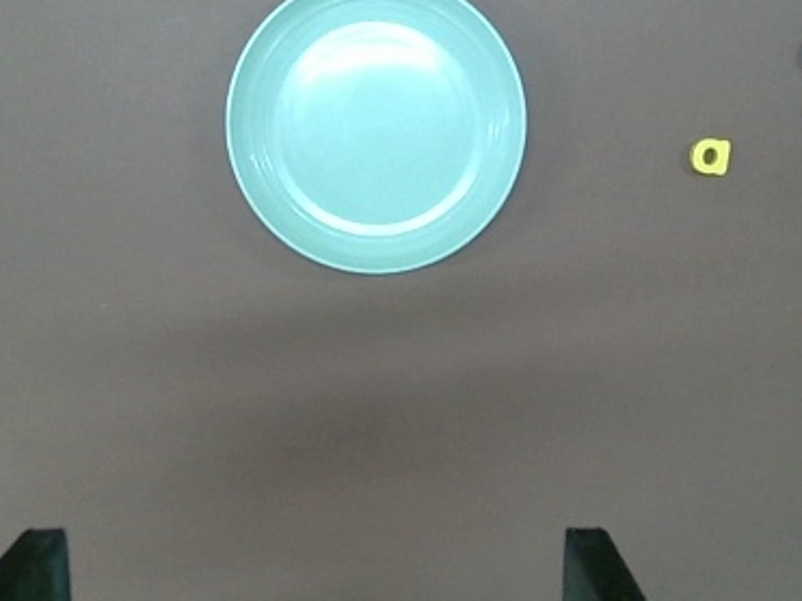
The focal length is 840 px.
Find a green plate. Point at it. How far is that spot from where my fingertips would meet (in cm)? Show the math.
Where the fingertips would meet: pixel (319, 546), depth ~ 16.4 cm
Green plate: pixel (377, 124), depth ~ 57.0 cm
Ahead = object depth - fingertip depth = 57.0 - 16.4 = 40.6 cm
Right of the fingertips ~ 1.4 cm
Down from the fingertips ~ -13.4 cm
Total distance = sqrt(ahead**2 + right**2 + down**2) = sqrt(40.6**2 + 1.4**2 + (-13.4)**2) = 42.8 cm
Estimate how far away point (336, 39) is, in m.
0.561
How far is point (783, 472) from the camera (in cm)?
61.2
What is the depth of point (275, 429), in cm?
60.4
